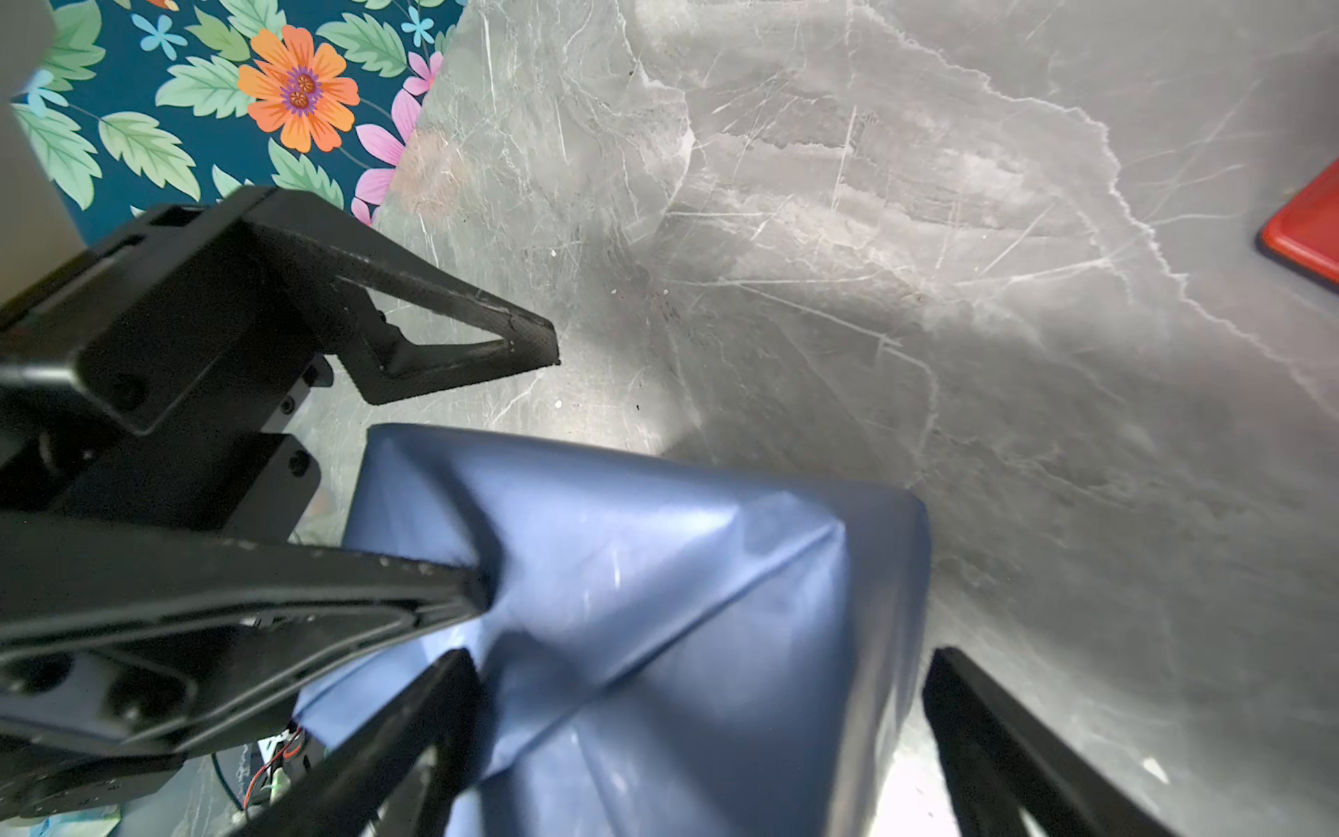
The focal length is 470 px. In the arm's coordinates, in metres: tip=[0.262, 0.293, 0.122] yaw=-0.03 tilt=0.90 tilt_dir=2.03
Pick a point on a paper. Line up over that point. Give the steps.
Paper: pixel (652, 579)
Going straight down, the gripper lands at: (696, 670)
Error right in the image: about 0.005 m, after correcting for the viewing angle (in raw pixels, the point is left of the landing spot)
Error up in the image: about 0.017 m
Image right, in the arm's axes = (cos(yaw), sin(yaw)) = (cos(-0.03), sin(-0.03)) = (1.000, -0.030)
Image up, in the arm's axes = (-sin(yaw), cos(yaw)) = (0.030, 1.000)
Move = error right * image right + error up * image up = 0.005 * (1.000, -0.030) + 0.017 * (0.030, 1.000) = (0.006, 0.017) m
Target = tip + move = (0.262, 0.293) + (0.006, 0.017) = (0.268, 0.310) m
Length of the move = sqrt(0.006^2 + 0.017^2) = 0.018 m
Lined up already (within 0.02 m)? 0.018 < 0.02, so yes
